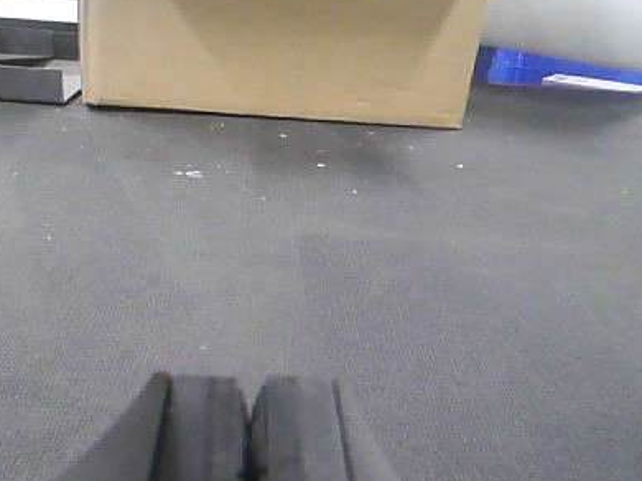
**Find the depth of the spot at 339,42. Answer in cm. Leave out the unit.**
93.3

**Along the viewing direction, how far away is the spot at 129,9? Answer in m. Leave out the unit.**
0.872

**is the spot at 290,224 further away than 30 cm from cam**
Yes

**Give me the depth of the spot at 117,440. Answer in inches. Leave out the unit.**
3.8

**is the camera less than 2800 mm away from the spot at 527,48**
Yes

